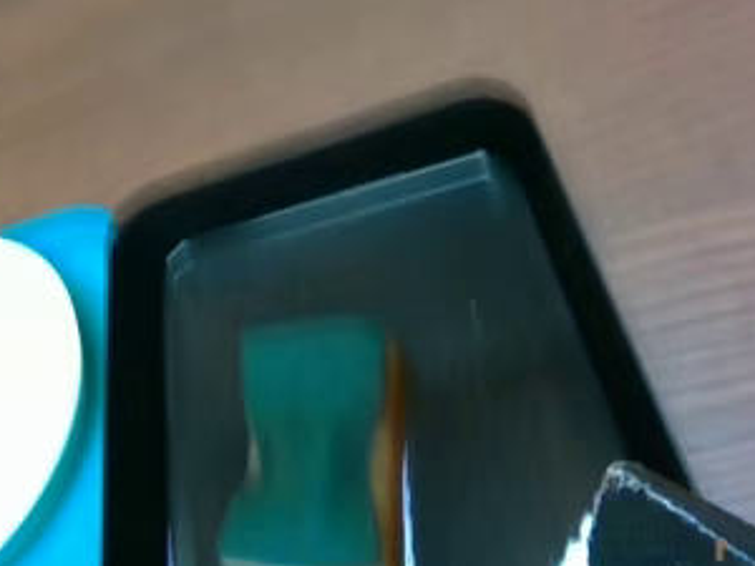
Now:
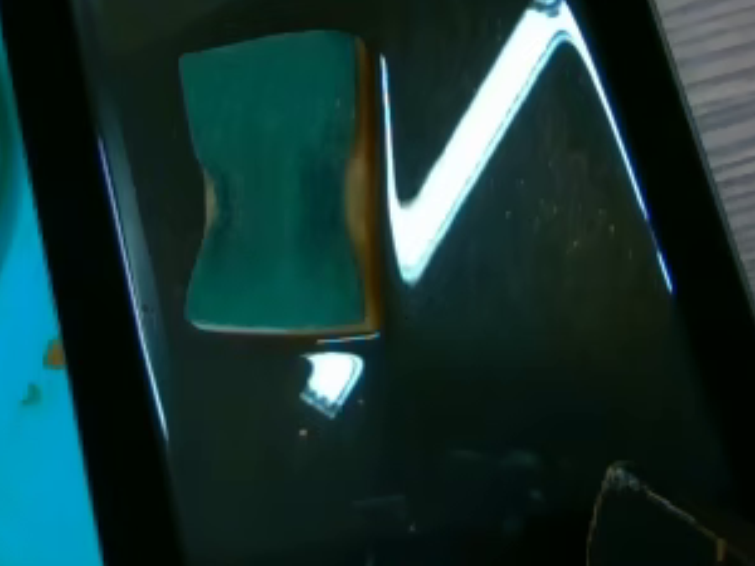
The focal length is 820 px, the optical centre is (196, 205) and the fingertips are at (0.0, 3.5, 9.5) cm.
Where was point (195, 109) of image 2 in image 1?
[249, 372]
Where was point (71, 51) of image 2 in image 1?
[158, 330]
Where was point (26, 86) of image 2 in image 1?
[116, 341]
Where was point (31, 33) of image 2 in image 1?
[131, 305]
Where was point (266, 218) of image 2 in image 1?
[299, 469]
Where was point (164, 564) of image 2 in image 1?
out of view
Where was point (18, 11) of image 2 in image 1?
[124, 289]
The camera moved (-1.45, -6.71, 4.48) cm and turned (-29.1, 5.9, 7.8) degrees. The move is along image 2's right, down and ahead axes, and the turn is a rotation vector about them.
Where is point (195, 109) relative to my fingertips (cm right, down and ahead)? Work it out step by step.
Match in image 1: (249, 372)
Lens distortion: small
Corrected for the turn = (249, 372) rotated by (29.1, -5.9, -7.8) degrees = (156, -57)
Disparity in y = -57 - 109 = -166 px
Pixels from centre = -57 - 205 = -262 px
Depth = (focal length * move down - pixels from centre * move ahead) / disparity = (820 * (-6.71) - (-262) * 4.48) / (-166) = (-5502.2 - (-1173.76)) / (-166) = -4328.44 / (-166) = 26.1 cm
Right of the camera = (x - centre x) * depth / focal length = (195 - 196) * 26.1 / 820 = 0.0 cm
Down from the camera = (y - centre y) * depth / focal length = (109 - 205) * 26.1 / 820 = -3.1 cm
From the fingertips = (right, down, depth) - fingertips = (0.0, -3.1, 26.1) - (0.0, 3.5, 9.5) = (0.0, -6.6, 16.6) cm
Between the fingers? no
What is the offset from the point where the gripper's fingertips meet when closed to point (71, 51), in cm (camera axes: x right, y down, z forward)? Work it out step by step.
Match in image 1: (158, 330)
Lens distortion: small
Corrected for the turn = (158, 330) rotated by (29.1, -5.9, -7.8) degrees = (55, -90)
Disparity in y = -90 - 51 = -141 px
Pixels from centre = -90 - 205 = -295 px
Depth = (focal length * move down - pixels from centre * move ahead) / disparity = (820 * (-6.71) - (-295) * 4.48) / (-141) = (-5502.2 - (-1321.6)) / (-141) = -4180.6 / (-141) = 29.6 cm
Right of the camera = (x - centre x) * depth / focal length = (71 - 196) * 29.6 / 820 = -4.5 cm
Down from the camera = (y - centre y) * depth / focal length = (51 - 205) * 29.6 / 820 = -5.6 cm
From the fingertips = (right, down, depth) - fingertips = (-4.5, -5.6, 29.6) - (0.0, 3.5, 9.5) = (-4.5, -9.1, 20.1) cm
Between the fingers? no
